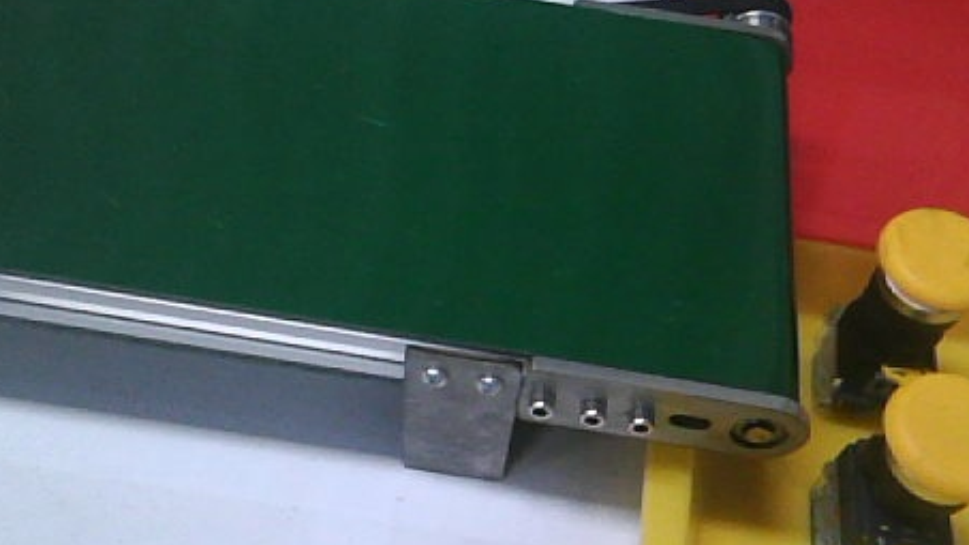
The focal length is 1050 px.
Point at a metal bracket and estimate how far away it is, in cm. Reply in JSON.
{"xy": [458, 394], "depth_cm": 30.0}
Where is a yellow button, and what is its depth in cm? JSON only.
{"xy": [937, 255], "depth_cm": 31.3}
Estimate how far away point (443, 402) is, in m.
0.304
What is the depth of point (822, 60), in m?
0.471
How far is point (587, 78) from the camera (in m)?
0.349
